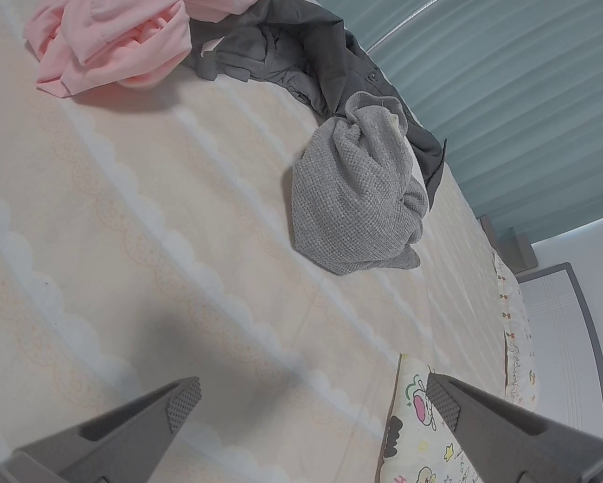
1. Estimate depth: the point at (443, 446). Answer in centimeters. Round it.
18cm
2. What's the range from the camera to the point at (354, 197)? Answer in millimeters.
181mm
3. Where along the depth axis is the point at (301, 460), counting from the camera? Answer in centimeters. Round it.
13cm
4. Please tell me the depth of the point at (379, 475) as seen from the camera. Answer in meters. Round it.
0.16m
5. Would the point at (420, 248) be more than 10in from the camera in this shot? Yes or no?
yes
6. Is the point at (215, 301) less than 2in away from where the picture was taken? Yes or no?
no
